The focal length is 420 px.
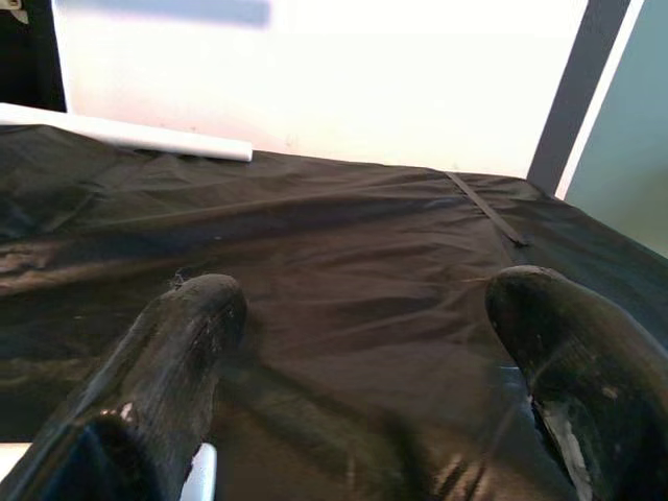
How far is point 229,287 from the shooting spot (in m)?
0.090

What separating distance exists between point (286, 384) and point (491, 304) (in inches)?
4.18

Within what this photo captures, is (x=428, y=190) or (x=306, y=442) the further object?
(x=428, y=190)

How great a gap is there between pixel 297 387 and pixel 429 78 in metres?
0.629

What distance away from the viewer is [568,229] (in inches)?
18.22

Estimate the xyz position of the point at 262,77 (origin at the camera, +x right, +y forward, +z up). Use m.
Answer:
(-0.114, 0.660, 0.261)

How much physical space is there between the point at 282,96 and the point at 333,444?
2.000 feet

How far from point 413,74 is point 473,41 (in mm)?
106

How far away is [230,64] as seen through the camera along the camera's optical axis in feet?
2.125

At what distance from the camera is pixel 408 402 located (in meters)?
0.174

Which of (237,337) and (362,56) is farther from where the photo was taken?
(362,56)

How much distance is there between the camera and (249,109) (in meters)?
0.676

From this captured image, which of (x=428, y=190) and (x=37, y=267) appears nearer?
(x=37, y=267)

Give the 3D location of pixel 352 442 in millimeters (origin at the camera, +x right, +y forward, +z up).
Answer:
(6, 155, -73)

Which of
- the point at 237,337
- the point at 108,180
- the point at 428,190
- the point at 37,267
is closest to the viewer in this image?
the point at 237,337

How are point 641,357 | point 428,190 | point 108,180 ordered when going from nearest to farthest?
1. point 641,357
2. point 108,180
3. point 428,190

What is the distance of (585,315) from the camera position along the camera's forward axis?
0.070 metres

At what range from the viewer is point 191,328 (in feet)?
0.233

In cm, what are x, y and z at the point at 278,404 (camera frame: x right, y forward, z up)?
(-2.3, 16.6, -6.3)

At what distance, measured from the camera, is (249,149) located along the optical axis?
0.574 m

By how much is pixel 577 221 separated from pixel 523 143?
29.7cm

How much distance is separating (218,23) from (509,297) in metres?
0.668

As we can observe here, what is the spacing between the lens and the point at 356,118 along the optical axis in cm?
69.7
